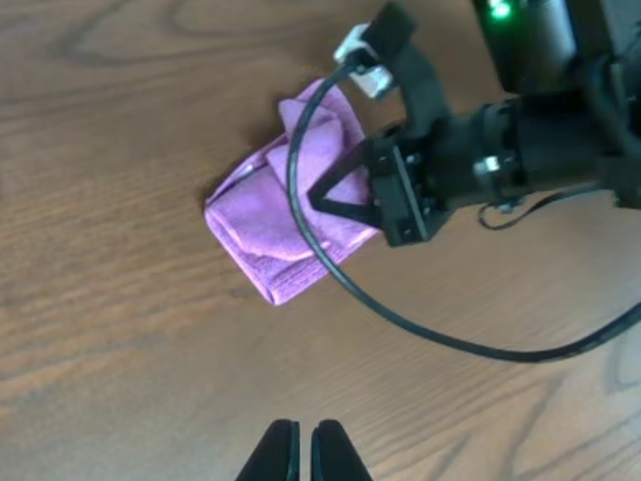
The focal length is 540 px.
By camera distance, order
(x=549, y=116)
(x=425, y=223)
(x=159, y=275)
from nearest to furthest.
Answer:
(x=549, y=116), (x=425, y=223), (x=159, y=275)

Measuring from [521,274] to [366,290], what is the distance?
15.2 centimetres

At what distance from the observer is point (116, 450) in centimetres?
36.7

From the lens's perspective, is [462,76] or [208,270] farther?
[462,76]

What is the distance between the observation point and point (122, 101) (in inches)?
17.12

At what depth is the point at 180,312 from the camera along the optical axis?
1.323 feet

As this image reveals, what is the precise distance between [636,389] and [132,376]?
17.48 inches

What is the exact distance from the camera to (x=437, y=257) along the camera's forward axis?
1.557ft

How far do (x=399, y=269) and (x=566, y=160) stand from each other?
0.698ft

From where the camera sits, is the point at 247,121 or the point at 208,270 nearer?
the point at 208,270

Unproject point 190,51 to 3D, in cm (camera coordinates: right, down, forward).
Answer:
(-11.3, -16.3, 46.2)

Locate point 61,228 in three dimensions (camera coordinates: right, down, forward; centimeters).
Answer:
(-19.5, -0.9, 39.6)

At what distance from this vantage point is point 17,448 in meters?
0.351

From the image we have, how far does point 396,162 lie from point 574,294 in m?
0.294

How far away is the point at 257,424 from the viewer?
15.66 inches

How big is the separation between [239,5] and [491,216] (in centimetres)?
30.0

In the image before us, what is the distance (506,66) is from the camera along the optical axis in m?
0.252

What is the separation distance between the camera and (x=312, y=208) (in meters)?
0.396

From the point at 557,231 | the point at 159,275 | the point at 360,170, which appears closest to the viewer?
the point at 360,170

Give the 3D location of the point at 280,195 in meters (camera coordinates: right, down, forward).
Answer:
(-0.031, -0.035, 0.422)

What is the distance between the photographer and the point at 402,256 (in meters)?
0.466

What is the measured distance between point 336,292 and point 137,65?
0.828ft

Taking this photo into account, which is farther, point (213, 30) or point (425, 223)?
point (213, 30)
